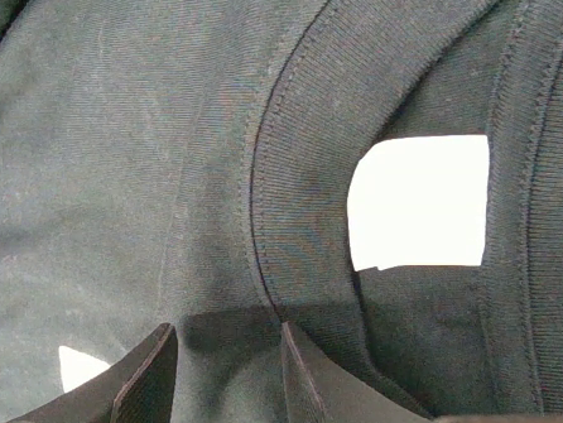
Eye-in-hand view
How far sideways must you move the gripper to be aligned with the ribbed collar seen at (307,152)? right: 2.0 centimeters
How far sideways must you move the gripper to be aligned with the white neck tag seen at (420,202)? right: 4.6 centimeters
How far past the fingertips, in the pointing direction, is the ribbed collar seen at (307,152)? 2.0 centimeters
